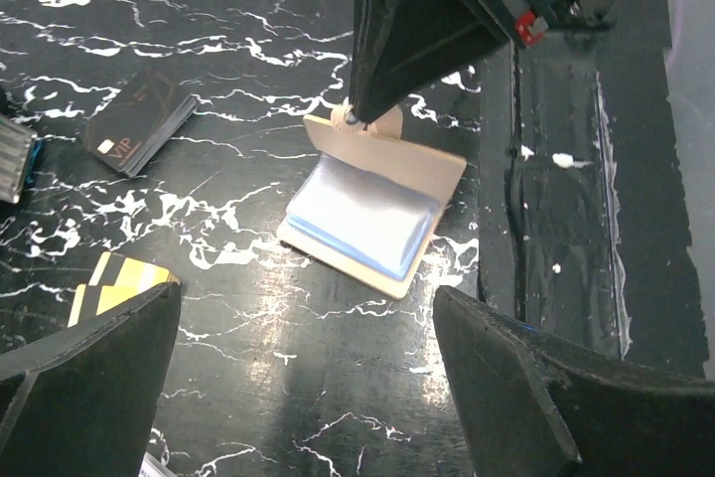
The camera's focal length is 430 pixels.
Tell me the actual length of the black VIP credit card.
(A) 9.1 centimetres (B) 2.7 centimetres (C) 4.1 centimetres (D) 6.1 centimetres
A
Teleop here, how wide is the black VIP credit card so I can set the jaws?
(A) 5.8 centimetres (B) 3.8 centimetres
A
